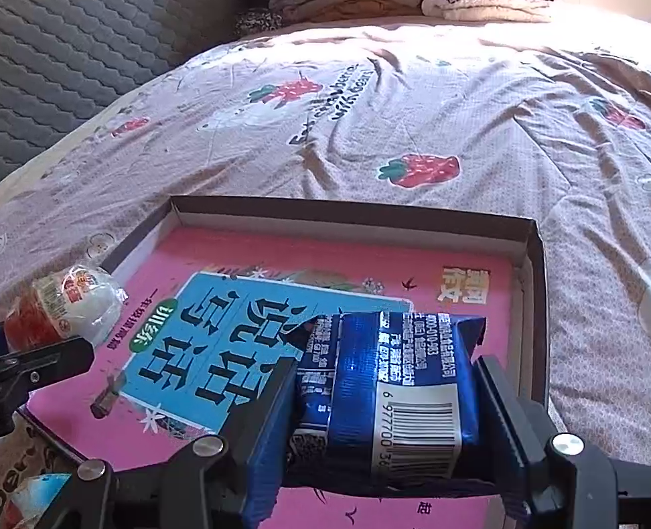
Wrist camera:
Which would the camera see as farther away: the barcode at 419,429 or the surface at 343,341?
the surface at 343,341

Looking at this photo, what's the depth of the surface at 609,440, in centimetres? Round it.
around 15 cm

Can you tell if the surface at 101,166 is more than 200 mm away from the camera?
yes

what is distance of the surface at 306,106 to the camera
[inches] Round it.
around 20 in

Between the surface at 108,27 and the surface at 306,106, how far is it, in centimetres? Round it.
around 70 cm

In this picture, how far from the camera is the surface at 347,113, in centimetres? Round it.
around 47 cm

